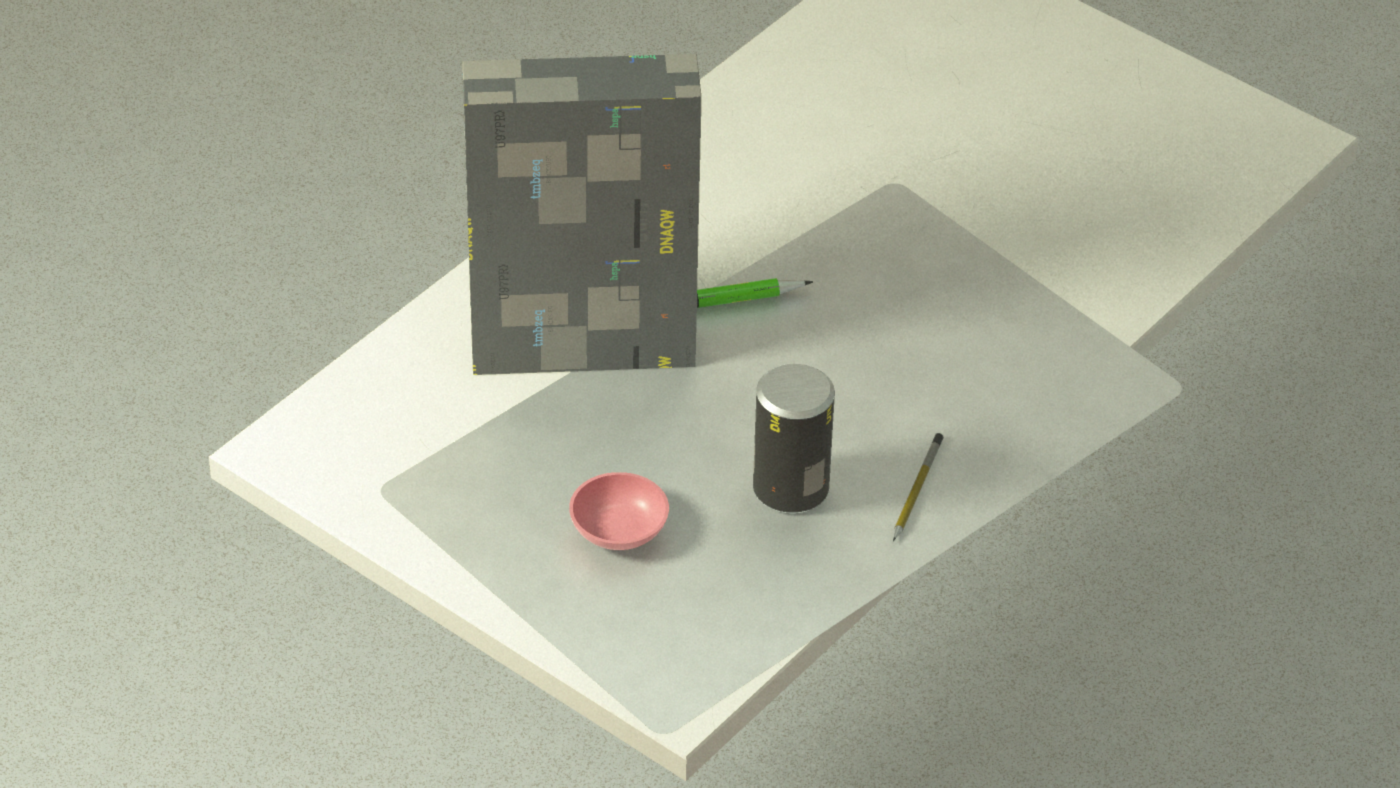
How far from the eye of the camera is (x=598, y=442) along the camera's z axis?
336.2 centimetres

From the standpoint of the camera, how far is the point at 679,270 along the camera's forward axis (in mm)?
3349

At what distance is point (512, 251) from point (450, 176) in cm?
136.9

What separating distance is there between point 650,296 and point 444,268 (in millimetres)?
1217

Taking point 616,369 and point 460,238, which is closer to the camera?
point 616,369

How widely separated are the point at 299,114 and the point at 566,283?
4.835ft

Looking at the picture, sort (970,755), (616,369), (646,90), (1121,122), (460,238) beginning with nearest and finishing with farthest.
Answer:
(646,90)
(616,369)
(1121,122)
(970,755)
(460,238)

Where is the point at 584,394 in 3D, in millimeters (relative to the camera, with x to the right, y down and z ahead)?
(-102, 0, 3405)

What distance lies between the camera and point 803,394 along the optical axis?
3.235 metres

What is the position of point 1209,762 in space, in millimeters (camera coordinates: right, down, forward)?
(532, 385, 4026)

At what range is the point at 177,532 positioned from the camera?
4.238m

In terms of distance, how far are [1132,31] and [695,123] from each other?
71.1 cm

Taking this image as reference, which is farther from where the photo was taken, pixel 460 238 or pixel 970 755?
pixel 460 238

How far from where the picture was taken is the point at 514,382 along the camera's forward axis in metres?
3.415

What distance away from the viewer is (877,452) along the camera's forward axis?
3.359m

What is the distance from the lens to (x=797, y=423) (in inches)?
126.92

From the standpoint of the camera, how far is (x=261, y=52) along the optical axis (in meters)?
4.838
